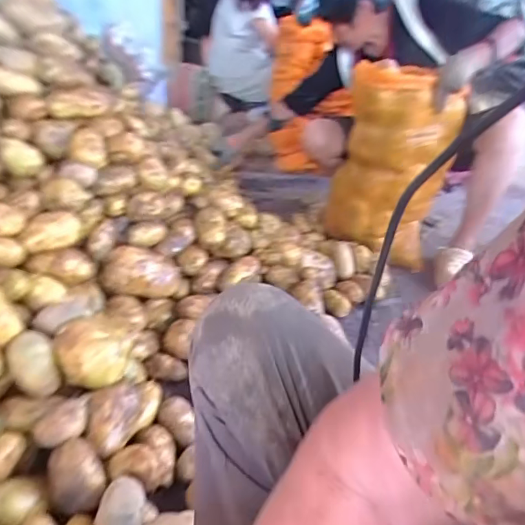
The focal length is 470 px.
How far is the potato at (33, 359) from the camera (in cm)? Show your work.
Endpoints: (33, 330), (33, 396)
Real size ~ 10.0 cm
Apparent size = 396 - 330 = 66 px
Distance from the camera = focal length * real size / apparent size = 470 * 10.0 / 66 = 71.2 cm
